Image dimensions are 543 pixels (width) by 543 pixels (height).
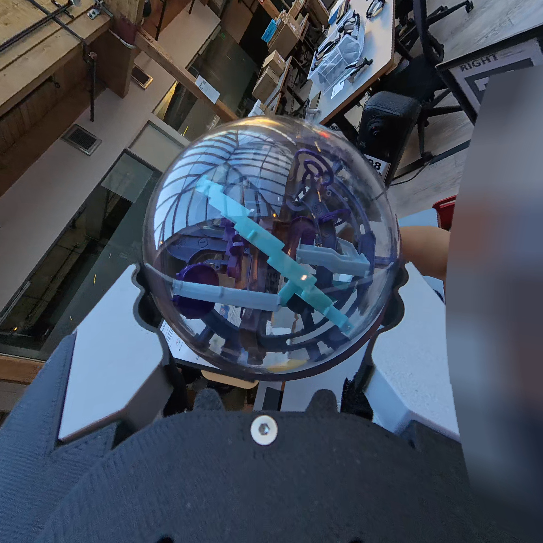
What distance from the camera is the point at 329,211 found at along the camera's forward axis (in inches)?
4.39

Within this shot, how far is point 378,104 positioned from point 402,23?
10.817ft

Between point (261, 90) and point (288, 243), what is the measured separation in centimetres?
519.2

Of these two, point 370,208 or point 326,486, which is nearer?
point 326,486

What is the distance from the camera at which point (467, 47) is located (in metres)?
1.997

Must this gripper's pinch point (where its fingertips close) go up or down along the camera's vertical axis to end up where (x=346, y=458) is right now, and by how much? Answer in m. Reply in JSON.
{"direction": "down", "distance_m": 0.052}

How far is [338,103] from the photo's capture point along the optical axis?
5.049 ft

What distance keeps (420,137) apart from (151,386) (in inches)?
93.94

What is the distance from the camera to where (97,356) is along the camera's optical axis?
71mm

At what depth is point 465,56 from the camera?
586mm

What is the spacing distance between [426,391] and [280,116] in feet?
0.442

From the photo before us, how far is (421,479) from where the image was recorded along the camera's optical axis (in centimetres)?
4.3

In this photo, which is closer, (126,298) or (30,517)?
(30,517)

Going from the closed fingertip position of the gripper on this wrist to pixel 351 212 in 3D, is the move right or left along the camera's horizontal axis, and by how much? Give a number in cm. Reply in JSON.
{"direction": "right", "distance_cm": 4.0}

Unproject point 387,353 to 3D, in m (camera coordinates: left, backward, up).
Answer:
(-0.036, -0.071, -0.026)

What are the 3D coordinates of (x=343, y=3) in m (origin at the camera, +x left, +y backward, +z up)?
(-0.769, -2.443, 2.876)

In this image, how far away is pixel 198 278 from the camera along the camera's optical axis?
4.28 inches

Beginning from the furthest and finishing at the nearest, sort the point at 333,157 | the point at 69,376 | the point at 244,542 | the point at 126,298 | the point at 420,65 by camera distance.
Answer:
the point at 420,65, the point at 333,157, the point at 126,298, the point at 69,376, the point at 244,542

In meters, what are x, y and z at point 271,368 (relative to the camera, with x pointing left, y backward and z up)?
(0.000, -0.116, -0.049)

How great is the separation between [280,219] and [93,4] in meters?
5.592

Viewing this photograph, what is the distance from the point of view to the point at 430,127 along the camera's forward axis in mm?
1920

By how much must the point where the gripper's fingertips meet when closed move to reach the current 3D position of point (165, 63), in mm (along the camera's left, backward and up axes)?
(1806, -3732, 3533)

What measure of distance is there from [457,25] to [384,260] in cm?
362.1

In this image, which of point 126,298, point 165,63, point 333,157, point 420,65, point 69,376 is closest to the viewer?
point 69,376

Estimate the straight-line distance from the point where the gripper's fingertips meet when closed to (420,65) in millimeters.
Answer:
2240

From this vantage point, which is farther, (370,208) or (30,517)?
(370,208)

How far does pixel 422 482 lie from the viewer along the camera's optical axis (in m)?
0.043
